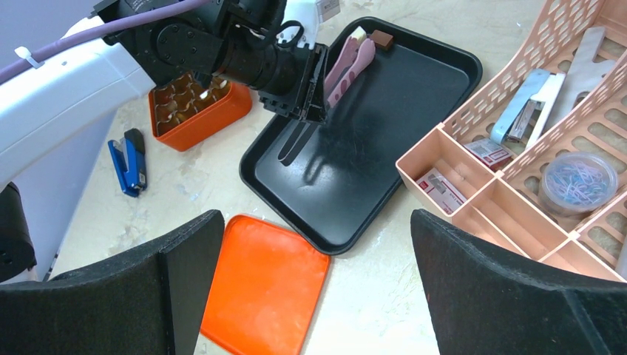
Operator: Check whether the brown chocolate sits less than 800 millimetres away from the jaw tips. Yes or no?
Robot: yes
Operator: After a 200 millimetres push forward along its pointing axis, is the end effector still shy of the orange lid? Yes or no?
Robot: no
Operator: would 400 millimetres of forward travel leave the gripper short of the black tray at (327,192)
Yes or no?
Robot: no
Operator: Find the left/right offset of the black tray relative to the tips of the gripper. [mm] Roughly is fine.
Robot: right: 14 millimetres
Operator: How far across, left or right, is the orange lid from the jaws (mm)? Roughly is fine.
Robot: left: 70 millimetres
